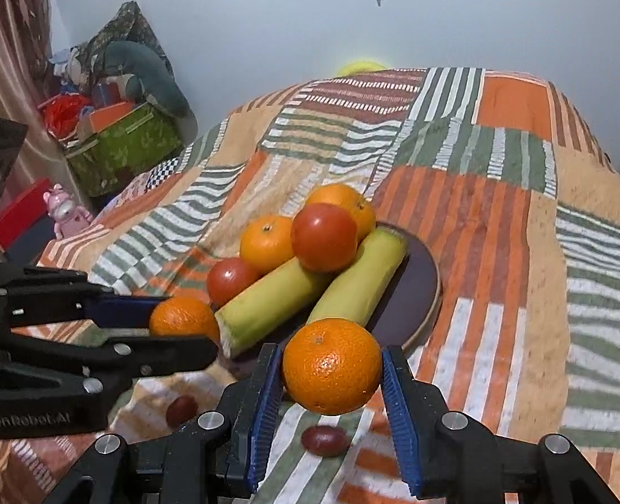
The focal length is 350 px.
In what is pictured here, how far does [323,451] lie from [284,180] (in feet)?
1.156

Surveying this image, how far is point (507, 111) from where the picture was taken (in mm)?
427

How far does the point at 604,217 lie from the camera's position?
11.46 inches

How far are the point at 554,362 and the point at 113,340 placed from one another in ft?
0.796

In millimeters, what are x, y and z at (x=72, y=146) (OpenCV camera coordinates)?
(-1145, -520, 1335)

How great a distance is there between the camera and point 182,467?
0.060 metres

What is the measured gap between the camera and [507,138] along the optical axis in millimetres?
380

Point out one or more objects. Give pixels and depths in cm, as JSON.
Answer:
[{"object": "dark purple plate", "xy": [421, 287], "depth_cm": 24.8}, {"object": "quilt", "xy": [508, 214], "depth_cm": 32.2}, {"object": "orange", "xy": [184, 319], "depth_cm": 15.8}]

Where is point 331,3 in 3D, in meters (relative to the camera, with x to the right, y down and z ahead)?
(0.065, -0.920, 1.045)

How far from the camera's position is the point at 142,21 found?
4.101ft

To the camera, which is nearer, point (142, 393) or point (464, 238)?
point (142, 393)

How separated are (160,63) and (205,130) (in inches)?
16.86

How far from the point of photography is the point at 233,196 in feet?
1.501

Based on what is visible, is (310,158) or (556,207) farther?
(310,158)

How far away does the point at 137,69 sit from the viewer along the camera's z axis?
131.4 cm

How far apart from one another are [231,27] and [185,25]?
0.810 ft

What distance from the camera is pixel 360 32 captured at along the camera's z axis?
1094mm

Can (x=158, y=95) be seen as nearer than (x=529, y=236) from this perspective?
No
